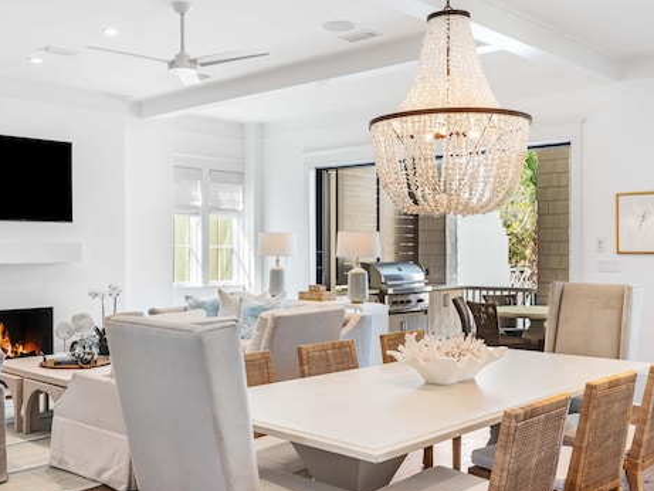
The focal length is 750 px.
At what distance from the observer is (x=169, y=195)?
8.06 m

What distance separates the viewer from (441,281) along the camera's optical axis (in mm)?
9525

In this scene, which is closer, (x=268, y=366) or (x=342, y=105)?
(x=268, y=366)

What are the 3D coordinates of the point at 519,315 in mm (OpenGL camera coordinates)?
(1728, -631, -6838)

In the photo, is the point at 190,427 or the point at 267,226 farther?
the point at 267,226

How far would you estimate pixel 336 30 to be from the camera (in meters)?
5.24

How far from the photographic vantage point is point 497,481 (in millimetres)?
2137

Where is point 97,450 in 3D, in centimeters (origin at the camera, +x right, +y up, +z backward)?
(-121, -108, -390)

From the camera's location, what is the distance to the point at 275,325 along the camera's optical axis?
4.31 metres

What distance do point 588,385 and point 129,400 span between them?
4.93 ft

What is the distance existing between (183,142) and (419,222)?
3.38m

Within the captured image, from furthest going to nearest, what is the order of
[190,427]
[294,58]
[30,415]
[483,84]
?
[294,58]
[30,415]
[483,84]
[190,427]

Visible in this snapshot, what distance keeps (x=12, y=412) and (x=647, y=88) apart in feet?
18.3

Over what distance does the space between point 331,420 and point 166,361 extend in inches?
24.9

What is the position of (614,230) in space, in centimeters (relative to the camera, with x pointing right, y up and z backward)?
(233, 12, -623)

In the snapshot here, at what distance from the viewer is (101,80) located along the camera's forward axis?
6.69 m

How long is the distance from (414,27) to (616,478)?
3397 millimetres

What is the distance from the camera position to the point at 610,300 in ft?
14.3

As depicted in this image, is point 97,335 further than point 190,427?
Yes

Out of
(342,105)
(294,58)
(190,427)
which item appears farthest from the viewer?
(342,105)

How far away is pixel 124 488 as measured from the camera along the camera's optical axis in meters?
3.69

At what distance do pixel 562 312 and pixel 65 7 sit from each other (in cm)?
358

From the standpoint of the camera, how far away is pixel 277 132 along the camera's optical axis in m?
8.81
